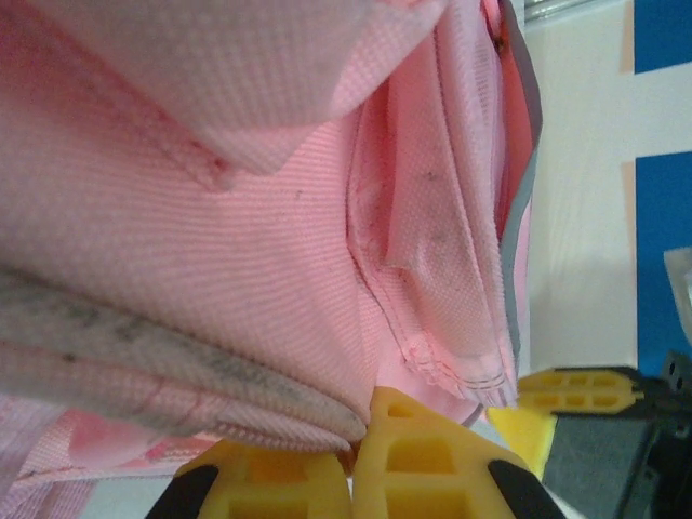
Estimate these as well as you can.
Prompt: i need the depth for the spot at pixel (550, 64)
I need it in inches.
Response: 24.4 inches

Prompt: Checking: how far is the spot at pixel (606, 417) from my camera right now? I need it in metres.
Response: 0.173 metres

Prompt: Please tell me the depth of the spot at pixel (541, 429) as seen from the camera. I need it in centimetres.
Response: 18.5 centimetres

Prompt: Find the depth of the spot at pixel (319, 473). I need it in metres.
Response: 0.061 metres

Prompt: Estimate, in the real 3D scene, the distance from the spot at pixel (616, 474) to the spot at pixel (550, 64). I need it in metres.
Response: 0.612 metres

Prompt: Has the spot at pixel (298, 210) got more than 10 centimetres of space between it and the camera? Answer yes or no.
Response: No

